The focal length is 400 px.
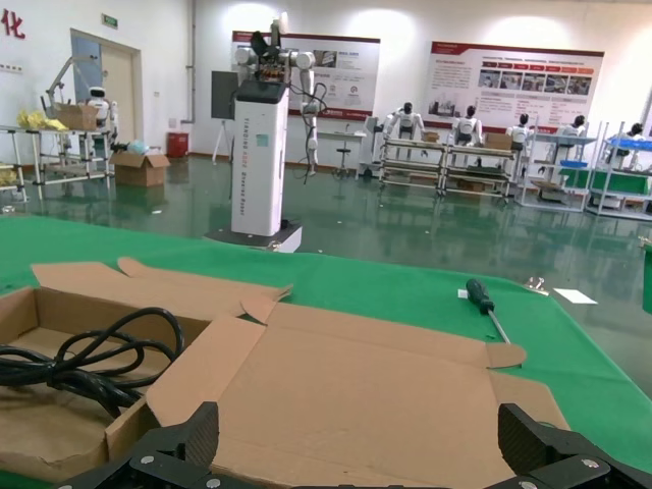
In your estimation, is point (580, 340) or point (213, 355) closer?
point (213, 355)

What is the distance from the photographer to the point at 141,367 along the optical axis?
16.79 inches

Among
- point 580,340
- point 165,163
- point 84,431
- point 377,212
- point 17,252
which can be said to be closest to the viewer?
point 84,431

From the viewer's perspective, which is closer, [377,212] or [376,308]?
[376,308]

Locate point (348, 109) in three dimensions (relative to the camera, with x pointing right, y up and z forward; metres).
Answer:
(0.351, 2.336, 6.779)

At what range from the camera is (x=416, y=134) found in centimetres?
652.6

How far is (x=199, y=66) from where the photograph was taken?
23.155ft

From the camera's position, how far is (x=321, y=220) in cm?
434.3

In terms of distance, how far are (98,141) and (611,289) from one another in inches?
232.85

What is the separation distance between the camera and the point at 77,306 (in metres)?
0.47

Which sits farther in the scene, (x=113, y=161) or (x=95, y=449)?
(x=113, y=161)

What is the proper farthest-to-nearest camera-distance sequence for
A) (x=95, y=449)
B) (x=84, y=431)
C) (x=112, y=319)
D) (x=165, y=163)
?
(x=165, y=163), (x=112, y=319), (x=84, y=431), (x=95, y=449)

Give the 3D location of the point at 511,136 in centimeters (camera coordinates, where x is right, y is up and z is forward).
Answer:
(287.1, 173.5, 620.2)

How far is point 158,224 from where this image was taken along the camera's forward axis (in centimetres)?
363.0

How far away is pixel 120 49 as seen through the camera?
5993mm

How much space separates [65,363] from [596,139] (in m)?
7.05

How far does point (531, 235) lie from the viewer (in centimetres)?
447.5

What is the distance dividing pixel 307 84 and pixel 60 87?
4.40m

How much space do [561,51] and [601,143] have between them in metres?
1.59

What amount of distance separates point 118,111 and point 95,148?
4.152ft

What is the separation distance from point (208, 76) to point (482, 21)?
4.66 meters

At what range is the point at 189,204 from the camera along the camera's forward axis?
14.563ft

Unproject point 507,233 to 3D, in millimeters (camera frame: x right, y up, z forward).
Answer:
(2027, 148, 4490)
